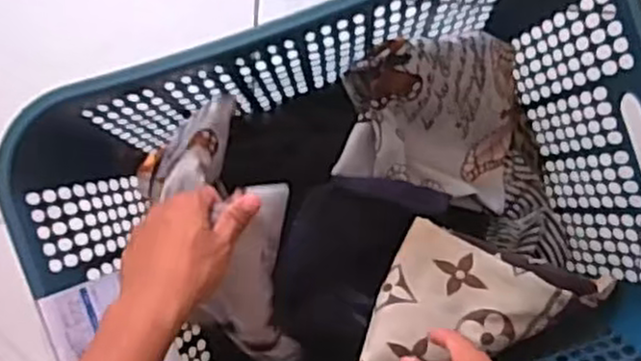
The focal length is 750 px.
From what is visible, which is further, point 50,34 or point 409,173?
point 50,34

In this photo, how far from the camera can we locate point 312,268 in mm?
751

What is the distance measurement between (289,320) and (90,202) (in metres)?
0.235

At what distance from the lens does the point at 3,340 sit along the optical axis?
3.278ft

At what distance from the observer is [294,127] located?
2.977ft

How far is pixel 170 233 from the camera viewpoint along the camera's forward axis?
580 mm

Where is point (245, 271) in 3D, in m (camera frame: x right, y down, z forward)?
(-0.067, 0.082, 0.675)

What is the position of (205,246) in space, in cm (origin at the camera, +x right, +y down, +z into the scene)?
(-8.7, 5.0, 57.2)

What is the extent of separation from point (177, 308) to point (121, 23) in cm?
53.0

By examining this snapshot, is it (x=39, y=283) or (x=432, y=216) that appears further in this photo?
(x=432, y=216)

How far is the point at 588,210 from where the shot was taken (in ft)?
2.737

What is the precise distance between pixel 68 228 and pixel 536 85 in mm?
521

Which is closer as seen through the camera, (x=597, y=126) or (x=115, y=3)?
(x=597, y=126)

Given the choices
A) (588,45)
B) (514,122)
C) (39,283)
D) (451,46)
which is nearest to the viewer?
(39,283)

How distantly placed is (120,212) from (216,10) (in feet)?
0.969

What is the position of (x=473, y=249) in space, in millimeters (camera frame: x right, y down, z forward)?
(153, 70, 749)

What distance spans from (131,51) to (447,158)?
421 mm

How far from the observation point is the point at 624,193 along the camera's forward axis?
2.422ft

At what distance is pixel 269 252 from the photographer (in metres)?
0.698

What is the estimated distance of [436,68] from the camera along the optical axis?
0.789 meters

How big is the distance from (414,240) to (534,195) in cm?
21.4

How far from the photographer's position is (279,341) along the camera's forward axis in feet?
2.400

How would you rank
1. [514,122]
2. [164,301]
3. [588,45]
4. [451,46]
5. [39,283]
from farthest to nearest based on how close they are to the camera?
[514,122] > [451,46] > [588,45] > [39,283] > [164,301]
